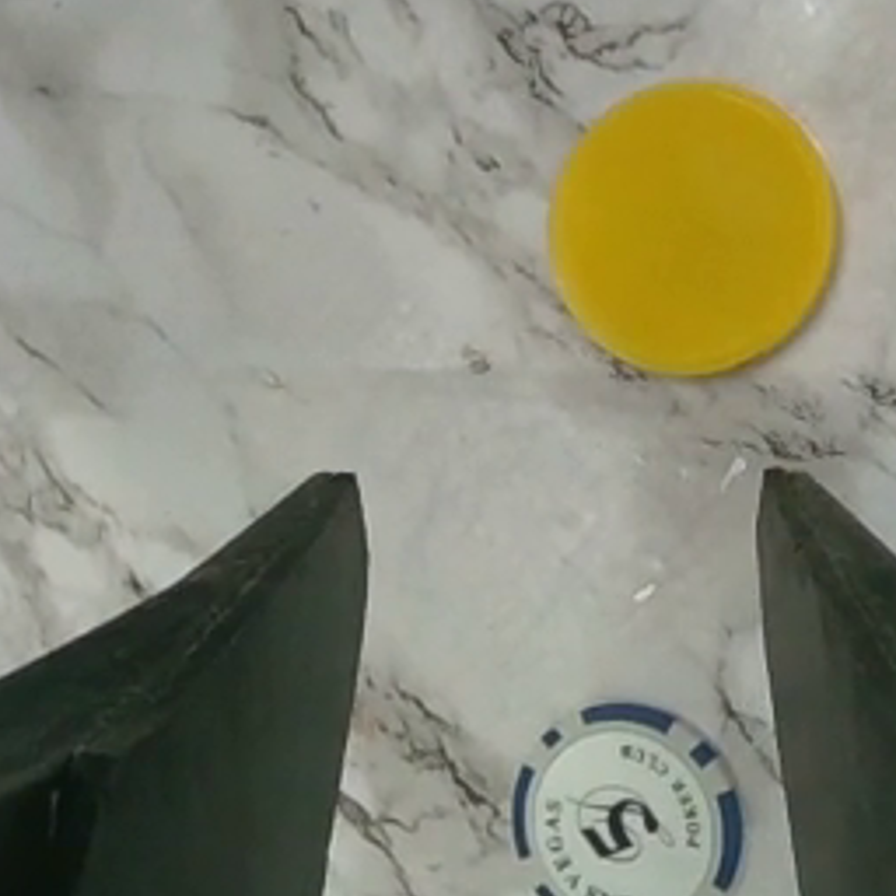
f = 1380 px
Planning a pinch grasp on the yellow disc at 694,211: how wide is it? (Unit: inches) about 1.9 inches
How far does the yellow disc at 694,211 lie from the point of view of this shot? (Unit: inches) about 9.1 inches
